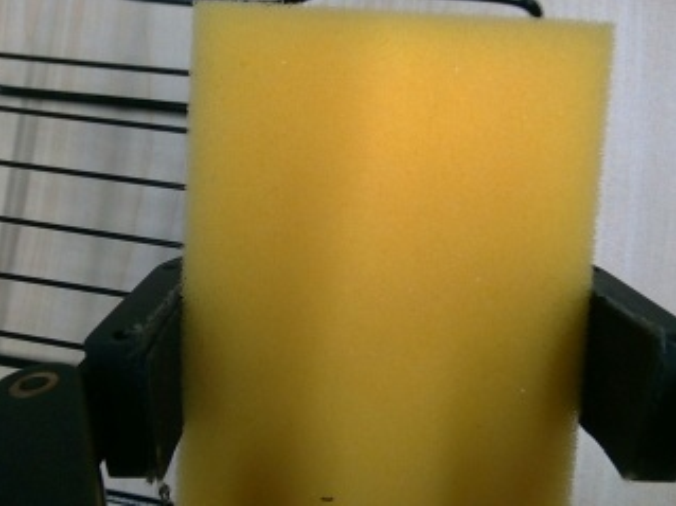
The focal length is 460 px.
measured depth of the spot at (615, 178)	0.167 m
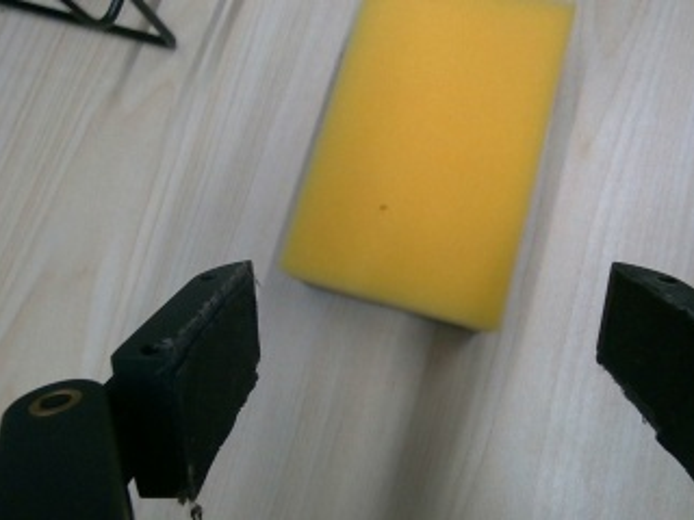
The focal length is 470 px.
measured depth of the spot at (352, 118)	0.152 m
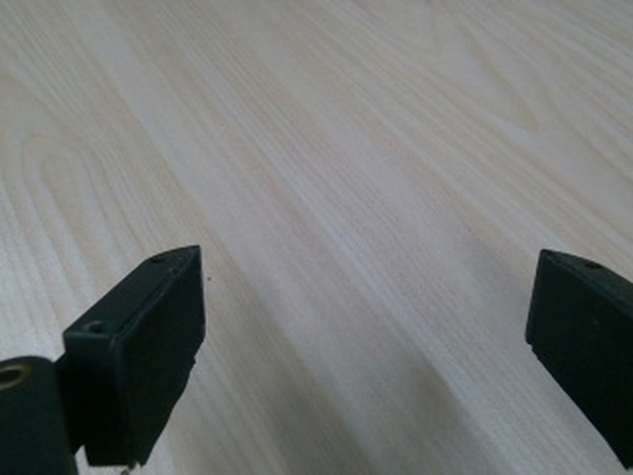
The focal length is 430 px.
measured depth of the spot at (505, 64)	0.192 m
